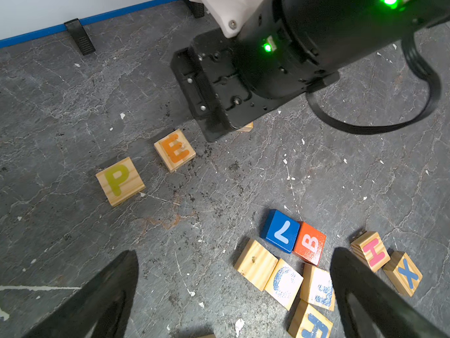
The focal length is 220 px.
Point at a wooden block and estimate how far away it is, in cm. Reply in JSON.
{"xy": [121, 182], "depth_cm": 19.1}
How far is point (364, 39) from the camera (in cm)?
9.2
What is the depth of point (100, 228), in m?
0.190
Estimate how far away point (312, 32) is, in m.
0.100
